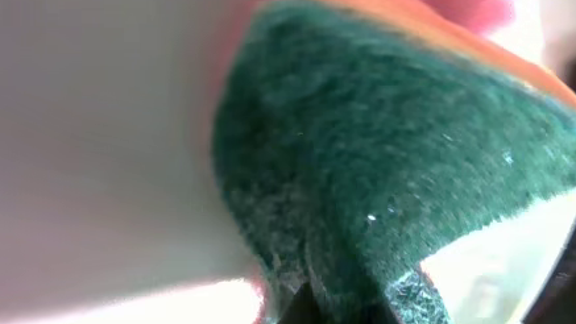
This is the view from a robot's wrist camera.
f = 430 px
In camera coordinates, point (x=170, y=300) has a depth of 3.8 in.
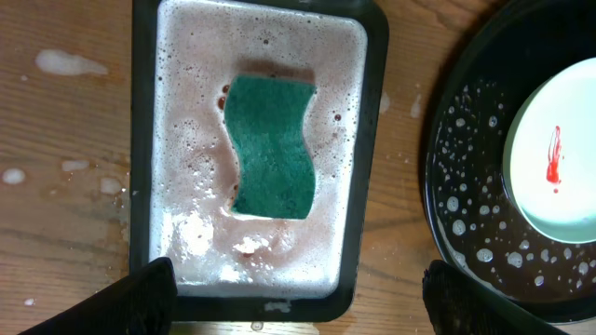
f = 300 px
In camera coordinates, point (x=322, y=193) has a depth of 10.9 in.
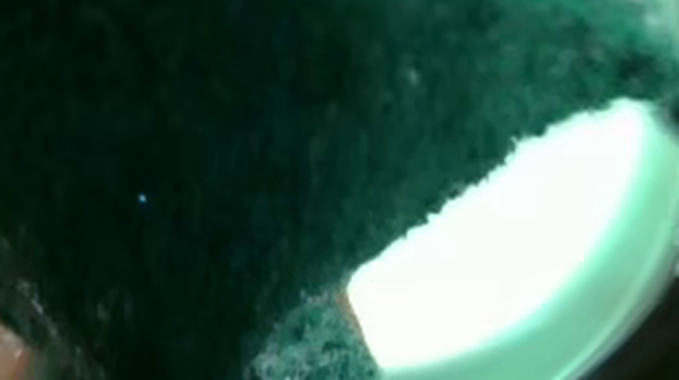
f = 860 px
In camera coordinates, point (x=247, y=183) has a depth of 2.8 in.
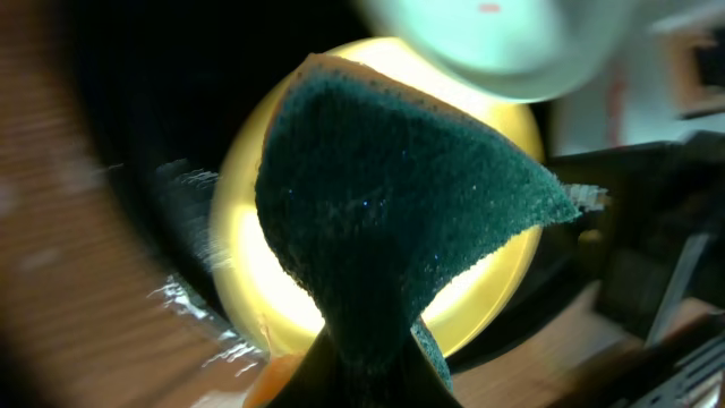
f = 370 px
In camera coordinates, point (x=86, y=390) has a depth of 6.8 in.
